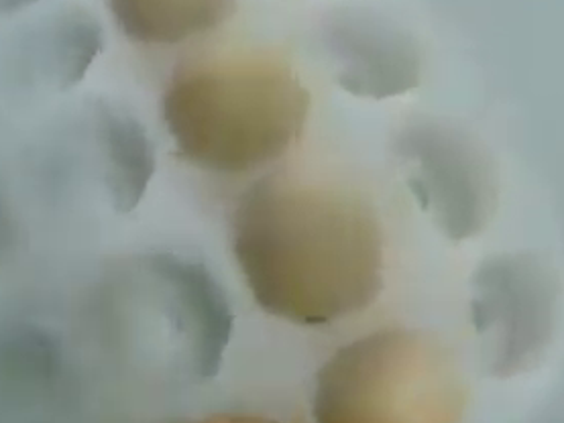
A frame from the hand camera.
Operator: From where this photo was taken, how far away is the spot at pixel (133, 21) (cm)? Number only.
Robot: 13.5
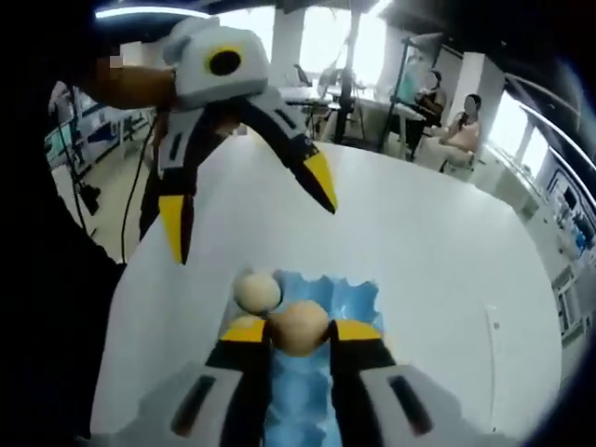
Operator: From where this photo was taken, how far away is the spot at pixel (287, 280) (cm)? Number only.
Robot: 18.7
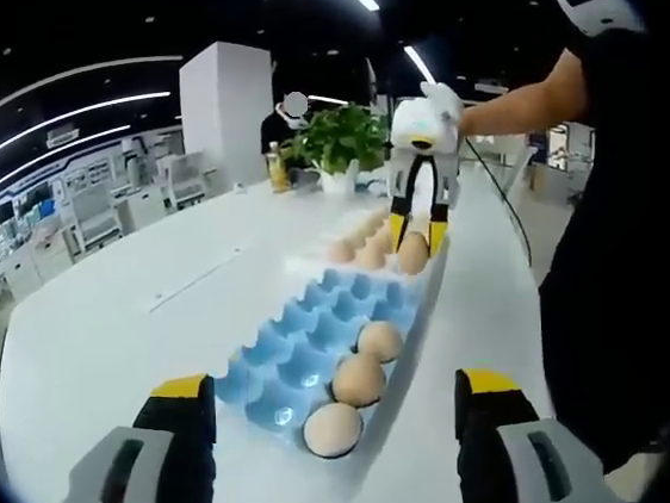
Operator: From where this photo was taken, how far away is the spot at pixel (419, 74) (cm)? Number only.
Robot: 368.4
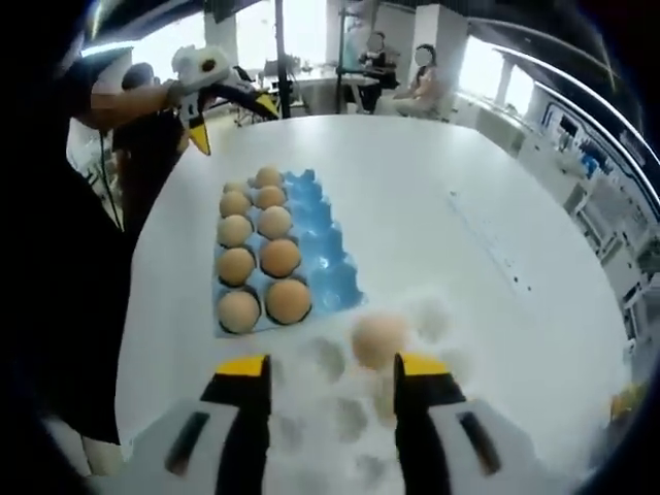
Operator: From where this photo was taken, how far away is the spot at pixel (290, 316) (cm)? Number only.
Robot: 17.3
